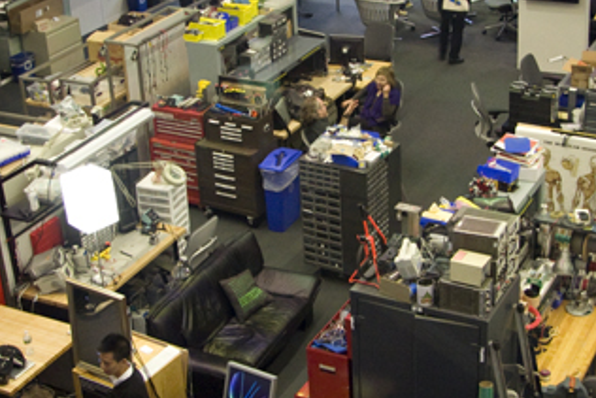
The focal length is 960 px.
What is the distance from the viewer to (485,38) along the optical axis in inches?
526

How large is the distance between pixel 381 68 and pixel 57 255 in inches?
159

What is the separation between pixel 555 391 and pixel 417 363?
1.04m

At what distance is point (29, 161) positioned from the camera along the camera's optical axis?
6687 millimetres

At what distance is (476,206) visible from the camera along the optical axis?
588cm

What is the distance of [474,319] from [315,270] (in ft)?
11.3

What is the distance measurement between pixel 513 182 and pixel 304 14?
896 centimetres

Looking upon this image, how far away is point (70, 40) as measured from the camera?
12.5 m

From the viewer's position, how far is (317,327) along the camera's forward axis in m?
7.46

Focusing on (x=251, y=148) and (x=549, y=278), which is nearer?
(x=549, y=278)

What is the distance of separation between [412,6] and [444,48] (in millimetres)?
2657

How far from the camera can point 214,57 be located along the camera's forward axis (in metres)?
9.12

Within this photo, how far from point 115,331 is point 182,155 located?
3.81m

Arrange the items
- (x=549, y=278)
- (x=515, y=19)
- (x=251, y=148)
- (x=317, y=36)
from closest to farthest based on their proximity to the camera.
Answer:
1. (x=549, y=278)
2. (x=251, y=148)
3. (x=317, y=36)
4. (x=515, y=19)

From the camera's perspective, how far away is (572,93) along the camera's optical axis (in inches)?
298

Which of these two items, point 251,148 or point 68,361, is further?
point 251,148

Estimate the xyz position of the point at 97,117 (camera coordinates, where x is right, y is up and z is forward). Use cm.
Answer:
(-158, 64, 763)

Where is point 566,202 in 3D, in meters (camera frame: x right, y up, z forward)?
(2.09, -0.03, 7.44)

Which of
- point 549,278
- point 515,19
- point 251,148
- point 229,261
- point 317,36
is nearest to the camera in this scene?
point 549,278

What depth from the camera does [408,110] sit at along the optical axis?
1104 centimetres

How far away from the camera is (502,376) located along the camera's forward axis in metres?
4.79

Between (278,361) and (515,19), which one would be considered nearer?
(278,361)

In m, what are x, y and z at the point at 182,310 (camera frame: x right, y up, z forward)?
(-0.79, -0.76, 6.63)
